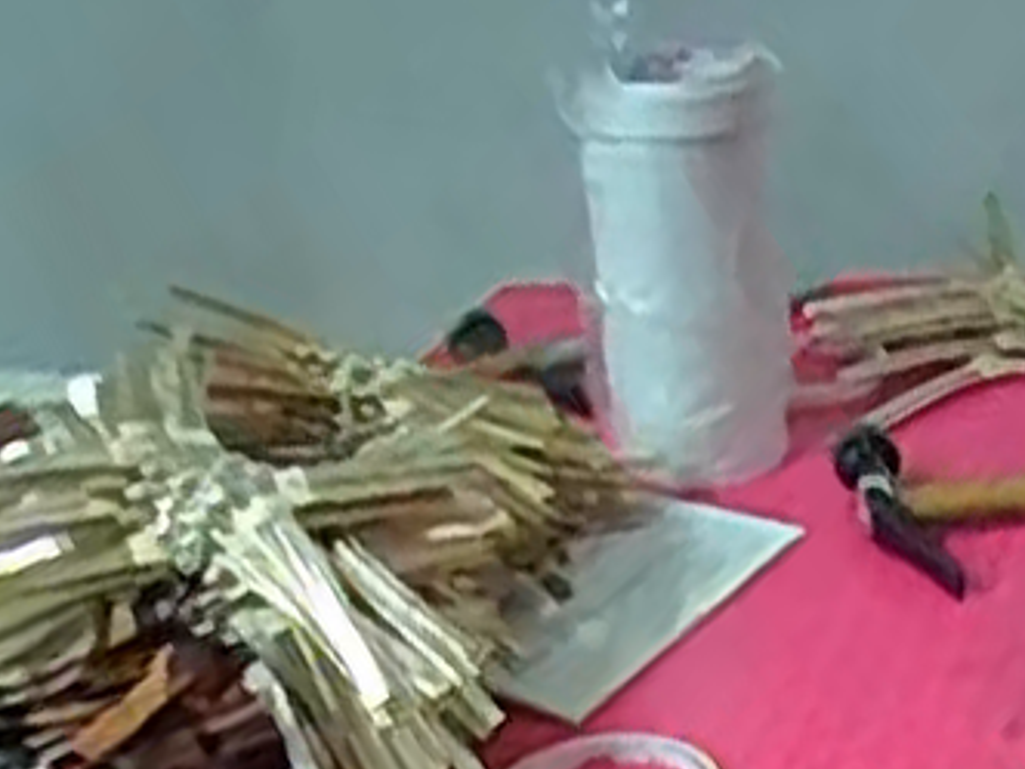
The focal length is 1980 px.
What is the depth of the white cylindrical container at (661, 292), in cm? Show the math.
Endpoints: (669, 54), (693, 487)
True span ≈ 20.6 cm
Span in pixels = √((693 - 669)² + (487 - 54)²) = 434 px
Depth = focal length × true span / span in pixels = 1980 × 20.6 / 434 = 94.0 cm
